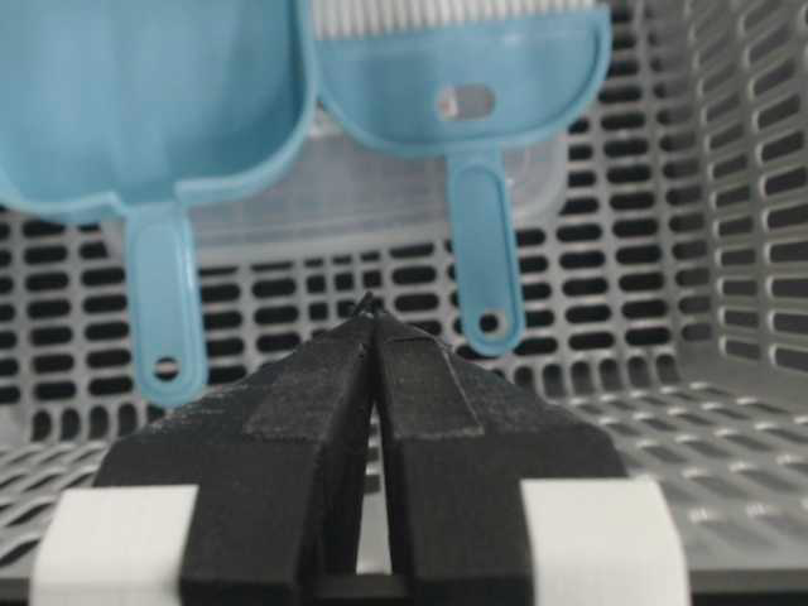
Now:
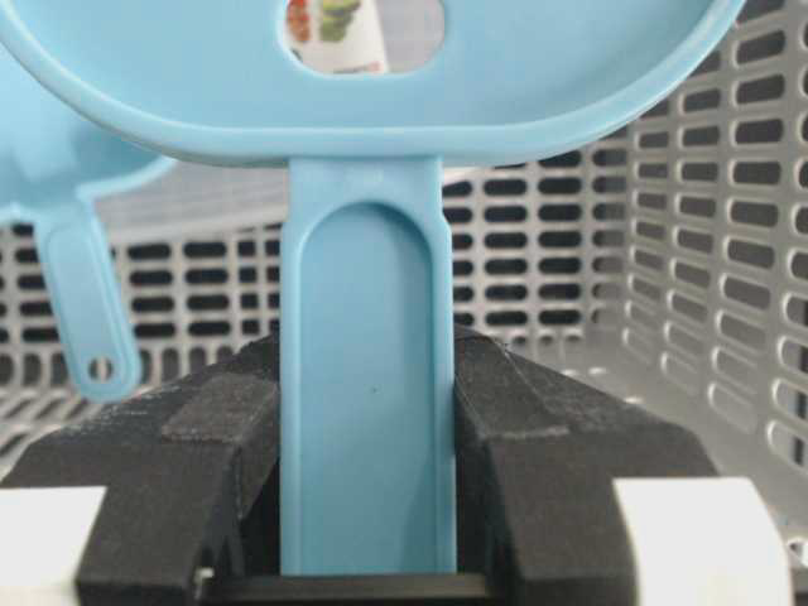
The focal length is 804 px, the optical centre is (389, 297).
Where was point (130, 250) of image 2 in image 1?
[201, 293]
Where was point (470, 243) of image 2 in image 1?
[545, 264]
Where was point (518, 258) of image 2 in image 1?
[597, 276]
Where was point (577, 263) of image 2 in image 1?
[659, 278]
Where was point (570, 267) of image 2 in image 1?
[652, 282]
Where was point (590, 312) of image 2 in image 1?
[679, 329]
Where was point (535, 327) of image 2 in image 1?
[623, 348]
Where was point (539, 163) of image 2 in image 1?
[609, 179]
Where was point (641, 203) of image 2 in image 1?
[721, 204]
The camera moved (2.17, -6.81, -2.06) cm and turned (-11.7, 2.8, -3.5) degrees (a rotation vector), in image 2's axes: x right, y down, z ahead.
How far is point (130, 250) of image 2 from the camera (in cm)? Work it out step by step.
Match in image 1: (201, 293)
Lens distortion: small
Without the rotation = (201, 293) rotated by (11.7, -2.8, 3.5) degrees = (160, 112)
Parallax in y = 112 − 250 = -138 px
Pixels from centre = 112 − 297 = -185 px
Depth = (focal length × move down − pixels from centre × move ahead) / parallax = (804 × (-6.81) − (-185) × (-2.06)) / (-138) = (-5475.24 − 381.1) / (-138) = -5856.34 / (-138) = 42.4 cm
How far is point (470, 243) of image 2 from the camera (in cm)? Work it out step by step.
Match in image 1: (545, 264)
Lens distortion: small
Without the rotation = (545, 264) rotated by (11.7, -2.8, 3.5) degrees = (515, 106)
Parallax in y = 106 − 243 = -137 px
Pixels from centre = 106 − 297 = -191 px
Depth = (focal length × move down − pixels from centre × move ahead) / parallax = (804 × (-6.81) − (-191) × (-2.06)) / (-137) = (-5475.24 − 393.46) / (-137) = -5868.7 / (-137) = 42.8 cm
